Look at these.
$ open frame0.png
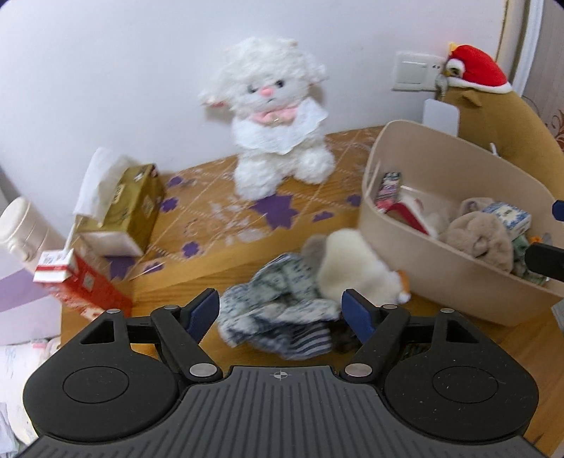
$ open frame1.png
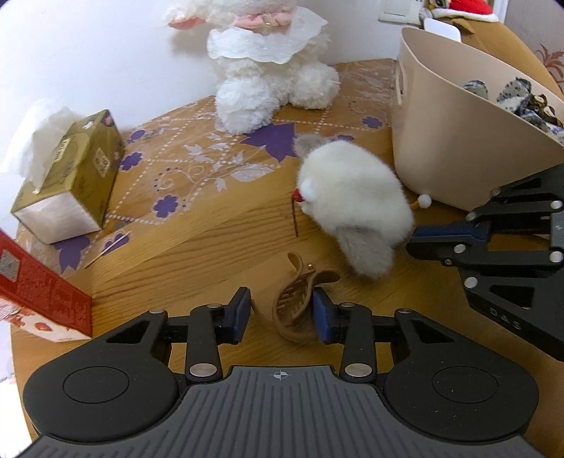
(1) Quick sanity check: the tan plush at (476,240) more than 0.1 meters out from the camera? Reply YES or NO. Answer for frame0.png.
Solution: YES
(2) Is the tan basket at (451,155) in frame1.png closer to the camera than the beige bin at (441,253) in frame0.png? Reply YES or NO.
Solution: YES
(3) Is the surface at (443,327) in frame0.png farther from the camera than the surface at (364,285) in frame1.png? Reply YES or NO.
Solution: NO
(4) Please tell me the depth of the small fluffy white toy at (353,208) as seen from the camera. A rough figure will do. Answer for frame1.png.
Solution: roughly 0.17 meters
